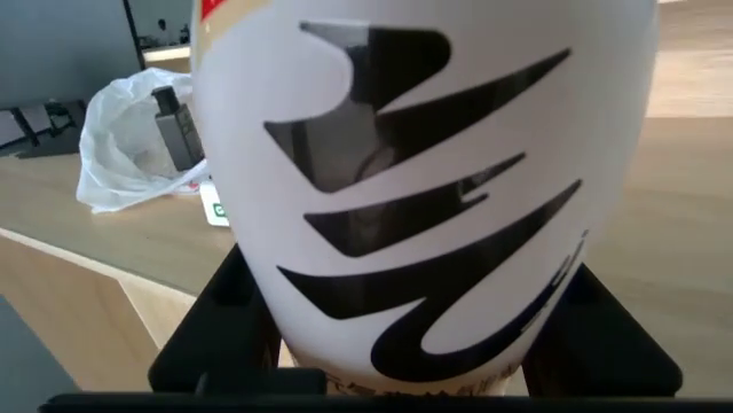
(1) Could you estimate how far the spot at [84, 208] is from the camera? (in m) Leave out the unit.
Solution: 0.602
(2) What's the depth of the bottle @ [424, 196] in this frame? (in m) Leave out the unit.
Solution: 0.052
(3) Which is closer: the spot at [31, 193], the spot at [267, 46]?
Solution: spot at [267, 46]
(4) Which one is deeper in the image, the spot at [233, 201] or the spot at [702, 194]?
Solution: spot at [702, 194]
(5) Which one is more distant from the lens: the spot at [56, 169] or the spot at [340, 320]?
Solution: spot at [56, 169]
(6) What is the true 3D distance from the spot at [84, 208] to the bottle @ [424, 196]? (in m) Leave out the unit.
Solution: 0.720
(7) Please determine how far apart the spot at [56, 169] and the spot at [340, 320] are. (in m) Leave out the unit.
Solution: 1.051
